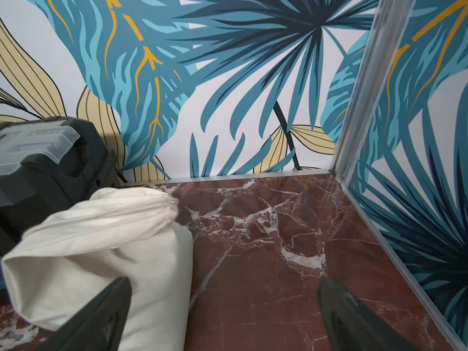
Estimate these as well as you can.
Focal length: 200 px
the black toolbox at (6, 171) forward separation from fingertips along the gripper's pointing direction: 118 millimeters
hand lateral shift for the black toolbox at (6, 171): 224 millimeters left
